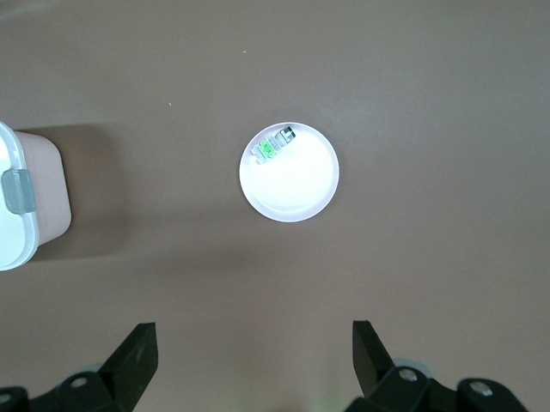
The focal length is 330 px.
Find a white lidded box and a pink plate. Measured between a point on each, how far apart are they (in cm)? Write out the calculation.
White lidded box: pixel (17, 240), depth: about 50.1 cm
Pink plate: pixel (302, 188), depth: about 63.6 cm
Gap in the image plane: about 45.1 cm
Depth gap = 63.6 - 50.1 = 13.5 cm
Distance = sqrt(gap in the image plane^2 + depth gap^2) = sqrt(45.1^2 + 13.5^2) = 47.1 cm
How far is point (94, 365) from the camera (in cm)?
69.7
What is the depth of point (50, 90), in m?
0.618
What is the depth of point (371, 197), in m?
0.640
